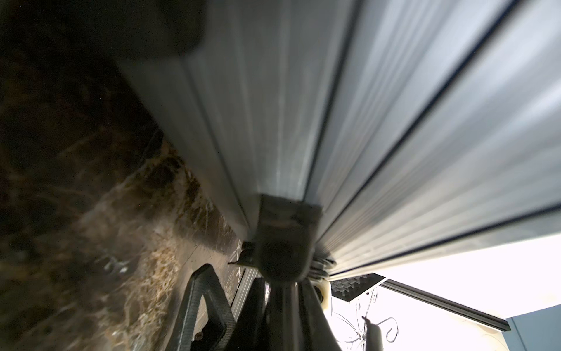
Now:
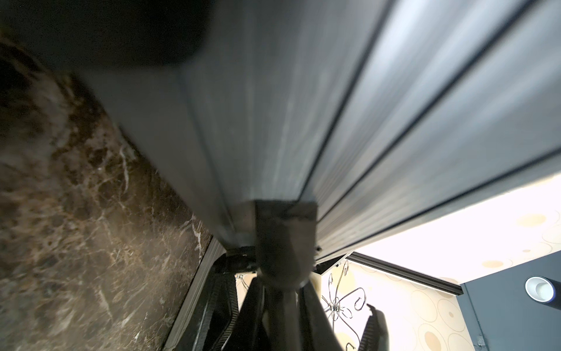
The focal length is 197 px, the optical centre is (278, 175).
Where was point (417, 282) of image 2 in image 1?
[457, 315]
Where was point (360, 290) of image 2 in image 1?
[392, 319]
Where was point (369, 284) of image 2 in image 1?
[401, 313]
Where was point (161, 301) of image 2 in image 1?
hidden
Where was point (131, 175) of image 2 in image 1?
[212, 223]
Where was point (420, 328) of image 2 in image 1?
out of view
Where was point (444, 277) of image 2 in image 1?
[487, 310]
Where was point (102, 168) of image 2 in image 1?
[199, 223]
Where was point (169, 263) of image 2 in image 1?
hidden
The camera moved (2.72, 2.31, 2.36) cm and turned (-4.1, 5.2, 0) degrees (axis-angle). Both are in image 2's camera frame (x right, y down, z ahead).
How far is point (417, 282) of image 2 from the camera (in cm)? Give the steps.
In image 1: (457, 315)
Lens distortion: small, but non-square pixels can throw off triangulation
Depth ~ 79.6 cm
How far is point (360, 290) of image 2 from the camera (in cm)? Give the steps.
In image 1: (392, 319)
Lens distortion: small, but non-square pixels can throw off triangulation
Depth ~ 72.4 cm
